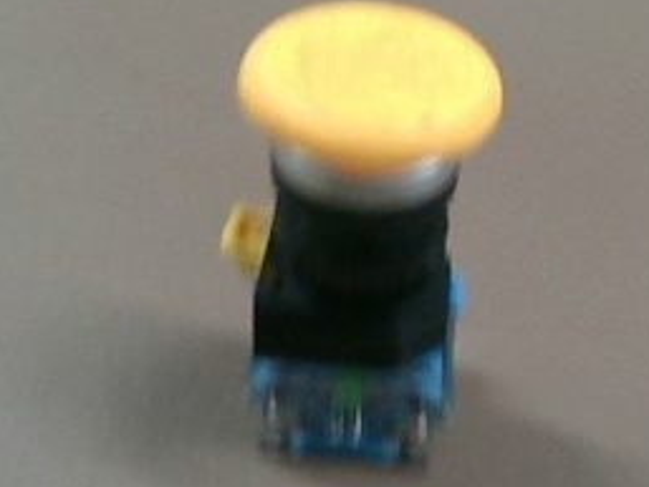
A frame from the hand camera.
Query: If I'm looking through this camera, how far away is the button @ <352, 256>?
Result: ~14.7 centimetres
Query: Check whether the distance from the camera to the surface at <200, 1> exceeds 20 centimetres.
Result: yes
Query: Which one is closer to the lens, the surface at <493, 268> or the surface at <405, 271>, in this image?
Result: the surface at <405, 271>
